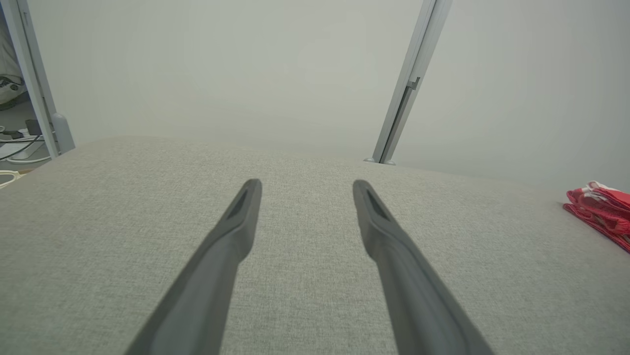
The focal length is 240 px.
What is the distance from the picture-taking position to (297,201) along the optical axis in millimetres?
308

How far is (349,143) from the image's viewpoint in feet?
2.470

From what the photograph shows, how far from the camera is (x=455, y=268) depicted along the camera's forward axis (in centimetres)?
25.2

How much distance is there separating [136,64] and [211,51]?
21.2 centimetres

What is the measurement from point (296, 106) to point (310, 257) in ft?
1.741

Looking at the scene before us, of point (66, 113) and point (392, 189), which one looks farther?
point (66, 113)

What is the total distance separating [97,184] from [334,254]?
0.294m

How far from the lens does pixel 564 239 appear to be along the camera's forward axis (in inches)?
13.05

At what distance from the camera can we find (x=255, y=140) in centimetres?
74.2

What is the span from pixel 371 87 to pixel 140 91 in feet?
2.131

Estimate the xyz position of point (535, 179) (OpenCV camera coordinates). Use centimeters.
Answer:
(78.1, 3.2, 82.9)

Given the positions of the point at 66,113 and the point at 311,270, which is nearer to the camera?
the point at 311,270

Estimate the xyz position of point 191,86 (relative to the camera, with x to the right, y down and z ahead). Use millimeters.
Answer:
(-338, -232, 662)

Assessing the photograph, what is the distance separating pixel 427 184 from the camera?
1.363ft

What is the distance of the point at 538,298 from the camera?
0.235 meters

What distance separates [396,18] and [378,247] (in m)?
0.672

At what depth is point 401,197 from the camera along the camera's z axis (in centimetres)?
35.7

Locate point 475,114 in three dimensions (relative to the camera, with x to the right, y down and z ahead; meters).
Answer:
(0.482, -0.167, 0.713)

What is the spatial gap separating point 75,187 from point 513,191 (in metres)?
0.695

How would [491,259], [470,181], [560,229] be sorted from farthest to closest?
[470,181], [560,229], [491,259]

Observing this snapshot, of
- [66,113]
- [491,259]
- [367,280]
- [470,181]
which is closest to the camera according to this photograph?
[367,280]

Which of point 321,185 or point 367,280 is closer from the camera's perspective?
point 367,280

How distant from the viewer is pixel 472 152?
0.777 meters
